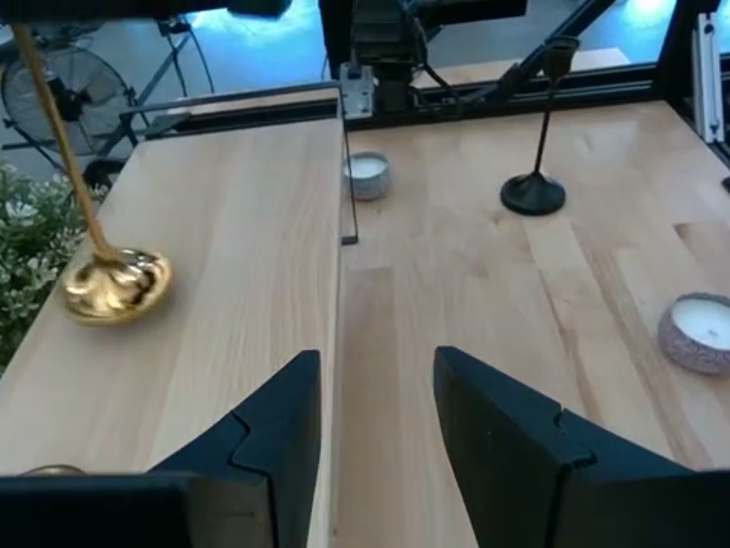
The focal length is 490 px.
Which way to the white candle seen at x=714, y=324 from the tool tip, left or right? Right
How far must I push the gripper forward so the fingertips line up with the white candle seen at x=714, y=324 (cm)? Around 24.3cm
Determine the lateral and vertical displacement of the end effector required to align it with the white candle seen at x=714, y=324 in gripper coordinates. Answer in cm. Right 28.5cm, then down 10.5cm
